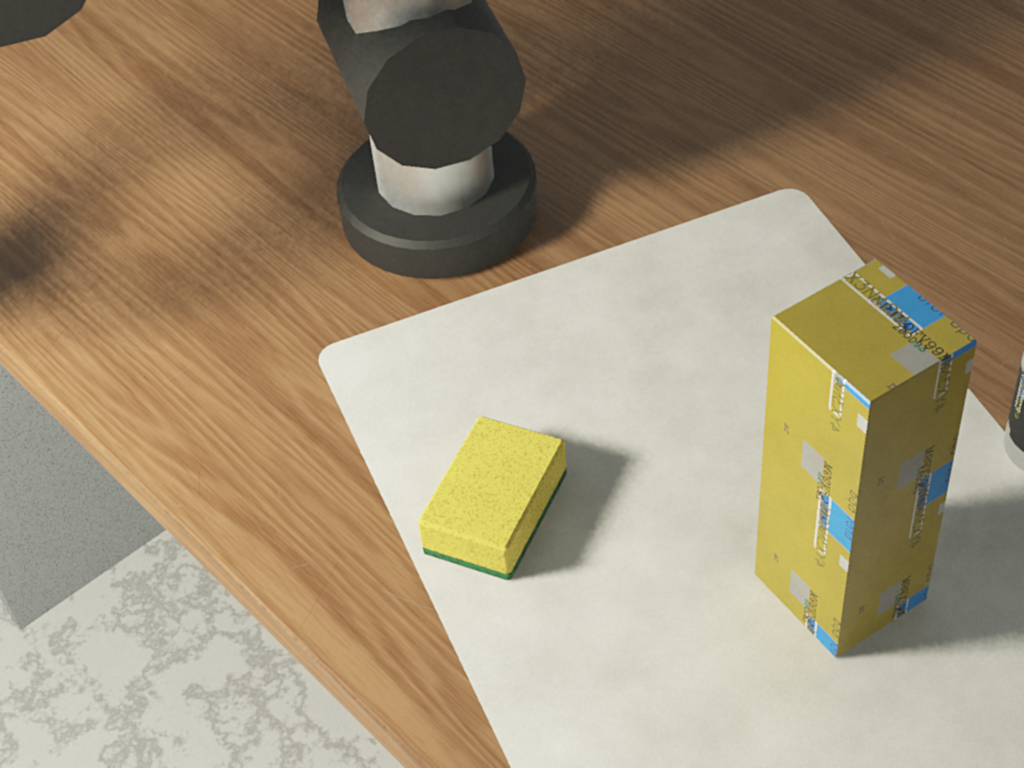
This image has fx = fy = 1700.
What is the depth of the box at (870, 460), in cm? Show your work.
Physical span ≈ 9.5 cm
Edges: (763, 440), (950, 476)
Apparent span = √((950 − 763)² + (476 − 440)²) = 190 px
Distance = focal length × physical span ÷ apparent span = 1700 × 9.5 ÷ 190 = 85.0 cm
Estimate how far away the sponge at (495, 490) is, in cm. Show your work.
Physical span ≈ 9.2 cm
Edges: (457, 564), (527, 429)
Apparent span = √((527 − 457)² + (564 − 429)²) = 152 px
Distance = focal length × physical span ÷ apparent span = 1700 × 9.2 ÷ 152 = 102.9 cm
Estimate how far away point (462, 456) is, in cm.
100.1
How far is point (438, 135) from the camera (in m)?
1.068
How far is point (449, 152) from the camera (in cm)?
108.1
